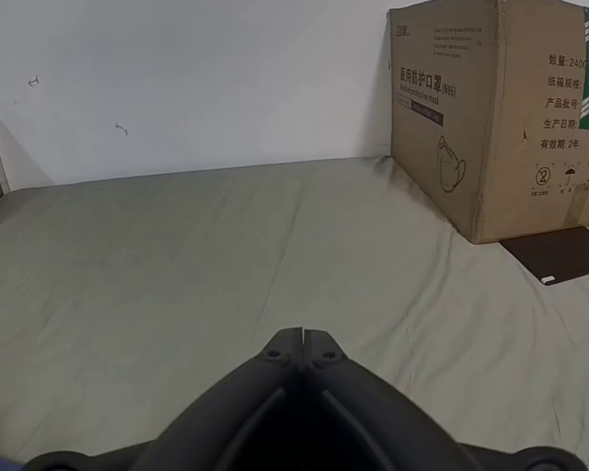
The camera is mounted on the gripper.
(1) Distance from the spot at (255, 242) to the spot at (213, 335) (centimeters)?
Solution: 26.3 cm.
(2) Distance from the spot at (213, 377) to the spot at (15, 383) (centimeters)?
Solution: 30.9 cm.
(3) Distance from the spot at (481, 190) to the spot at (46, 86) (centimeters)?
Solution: 136.7 cm.
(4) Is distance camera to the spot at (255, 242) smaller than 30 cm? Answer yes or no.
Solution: No.
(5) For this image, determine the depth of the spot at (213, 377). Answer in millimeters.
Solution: 438 mm.
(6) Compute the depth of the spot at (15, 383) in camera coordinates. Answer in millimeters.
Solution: 392 mm.
